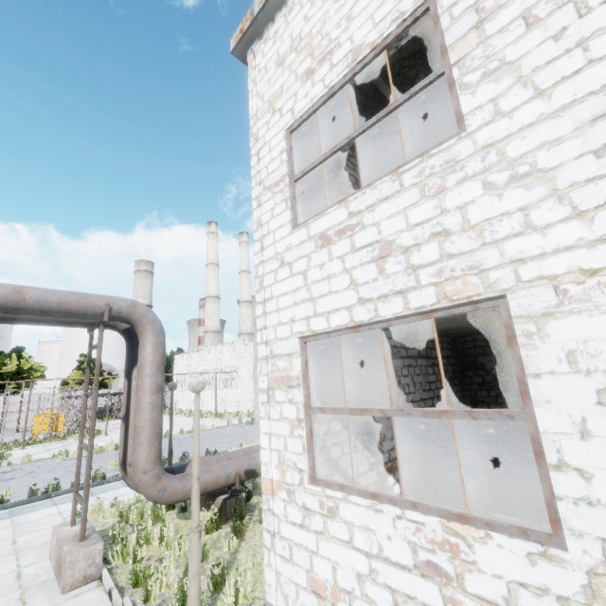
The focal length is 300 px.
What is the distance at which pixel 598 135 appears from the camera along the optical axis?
2.54 m

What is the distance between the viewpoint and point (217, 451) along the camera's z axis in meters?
14.6

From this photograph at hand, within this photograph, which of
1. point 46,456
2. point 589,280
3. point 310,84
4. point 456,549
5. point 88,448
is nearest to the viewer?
point 589,280

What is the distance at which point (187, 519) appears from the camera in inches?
305

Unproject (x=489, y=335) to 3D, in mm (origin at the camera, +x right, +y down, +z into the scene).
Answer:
(6817, 1197, 11102)

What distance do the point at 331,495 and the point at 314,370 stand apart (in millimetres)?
2403

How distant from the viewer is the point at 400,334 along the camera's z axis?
890cm

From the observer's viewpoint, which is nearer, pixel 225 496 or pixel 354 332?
pixel 354 332

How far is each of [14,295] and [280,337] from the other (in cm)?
499

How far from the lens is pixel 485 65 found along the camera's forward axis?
3.28 metres

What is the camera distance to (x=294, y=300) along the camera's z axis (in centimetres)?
504

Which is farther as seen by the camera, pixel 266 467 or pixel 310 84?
pixel 310 84

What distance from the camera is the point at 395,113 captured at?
4.21 meters

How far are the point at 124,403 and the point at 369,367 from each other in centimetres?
609

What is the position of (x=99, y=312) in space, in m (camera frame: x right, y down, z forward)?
(-4.35, 0.21, 6.50)

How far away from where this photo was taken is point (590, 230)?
8.24 feet

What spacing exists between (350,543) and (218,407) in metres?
34.1

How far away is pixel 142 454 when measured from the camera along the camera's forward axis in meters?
6.47

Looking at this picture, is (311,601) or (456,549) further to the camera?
(311,601)

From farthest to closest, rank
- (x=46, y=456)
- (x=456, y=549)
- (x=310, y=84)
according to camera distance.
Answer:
(x=46, y=456) → (x=310, y=84) → (x=456, y=549)

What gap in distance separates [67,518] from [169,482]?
388 cm

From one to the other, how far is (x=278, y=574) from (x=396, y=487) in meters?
3.66

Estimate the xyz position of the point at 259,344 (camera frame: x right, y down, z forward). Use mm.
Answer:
(-790, 756, 5559)
